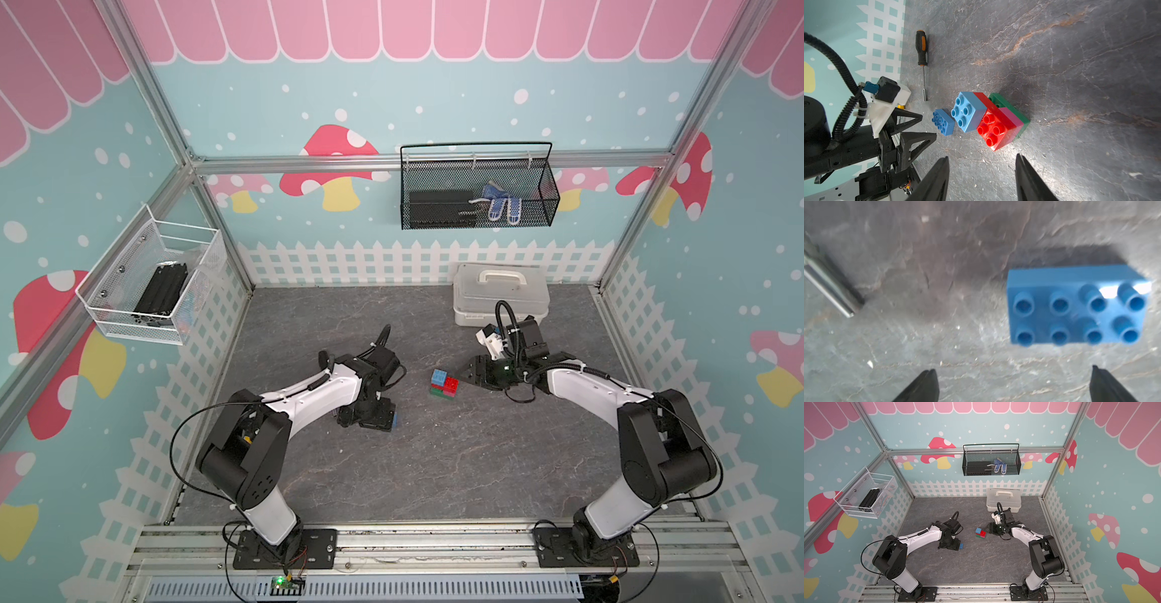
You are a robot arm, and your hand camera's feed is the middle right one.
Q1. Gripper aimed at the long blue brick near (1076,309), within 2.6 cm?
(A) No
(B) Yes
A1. A

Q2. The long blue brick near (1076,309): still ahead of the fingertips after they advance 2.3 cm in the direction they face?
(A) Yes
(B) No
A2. B

